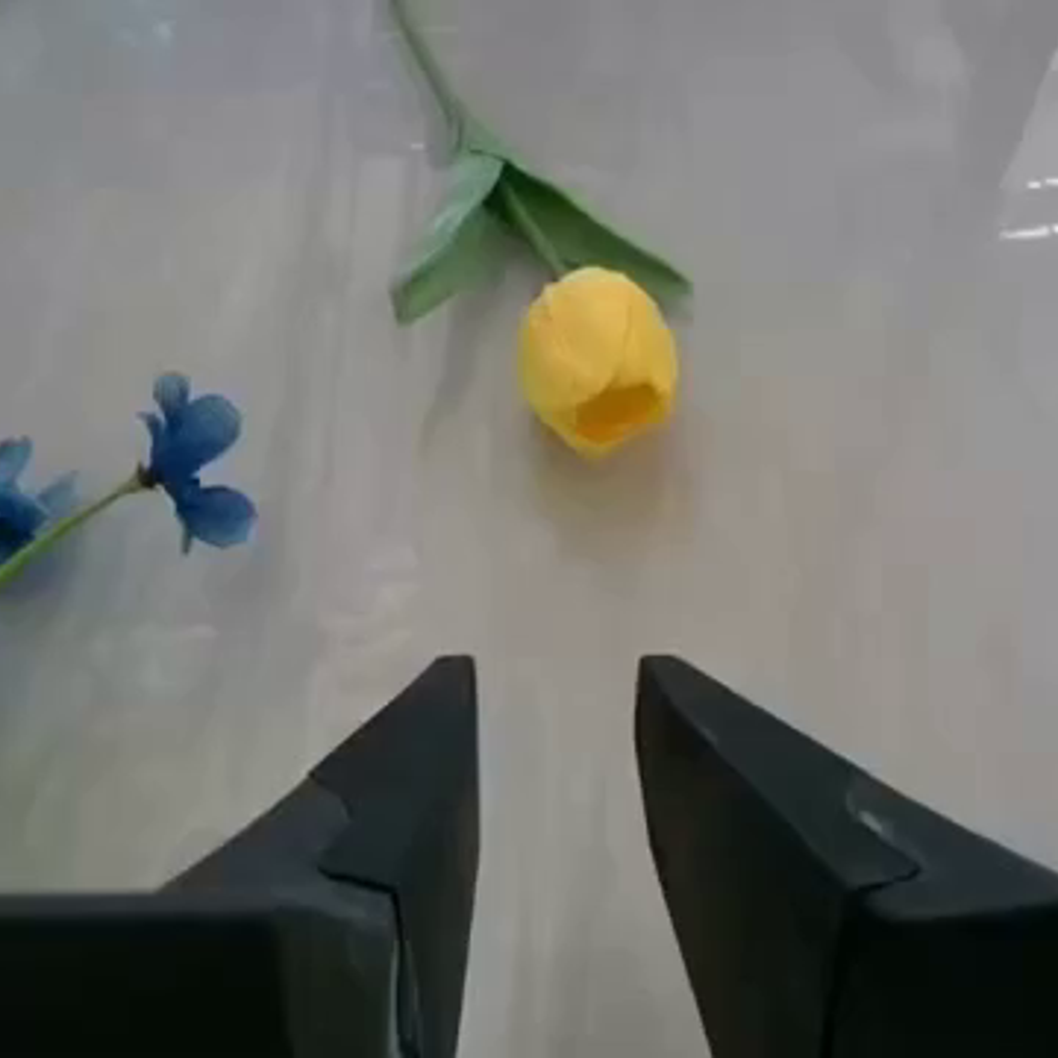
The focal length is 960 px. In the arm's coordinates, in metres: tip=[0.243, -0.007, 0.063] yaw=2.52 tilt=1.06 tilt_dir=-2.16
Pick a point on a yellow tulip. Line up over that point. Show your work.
Yellow tulip: at (598, 368)
Going straight down, the gripper lands at: (554, 907)
Error right in the image ≈ 0.014 m
Error up in the image ≈ 0.091 m
Image right, in the arm's axes = (cos(yaw), sin(yaw)) = (cos(2.52), sin(2.52)) = (-0.813, 0.582)
Image up, in the arm's axes = (-sin(yaw), cos(yaw)) = (-0.582, -0.813)
Move = error right * image right + error up * image up = 0.014 * (-0.813, 0.582) + 0.091 * (-0.582, -0.813) = (-0.064, -0.066) m
Target = tip + move = (0.243, -0.007) + (-0.064, -0.066) = (0.179, -0.073) m
Distance to move = sqrt((-0.064)^2 + (-0.066)^2) = 0.092 m
Lined up to begin with (within 0.02 m)? 0.092 >= 0.02, so no
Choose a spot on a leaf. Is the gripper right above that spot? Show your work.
Leaf: at (454, 254)
Going straight down, the gripper lands at: (554, 907)
Error right in the image ≈ -0.017 m
Error up in the image ≈ 0.170 m
Image right, in the arm's axes = (cos(yaw), sin(yaw)) = (cos(2.52), sin(2.52)) = (-0.813, 0.582)
Image up, in the arm's axes = (-sin(yaw), cos(yaw)) = (-0.582, -0.813)
Move = error right * image right + error up * image up = -0.017 * (-0.813, 0.582) + 0.170 * (-0.582, -0.813) = (-0.085, -0.148) m
Target = tip + move = (0.243, -0.007) + (-0.085, -0.148) = (0.158, -0.155) m
Distance to move = sqrt((-0.085)^2 + (-0.148)^2) = 0.171 m
Lined up (within 0.02 m)? 0.171 >= 0.02, so no
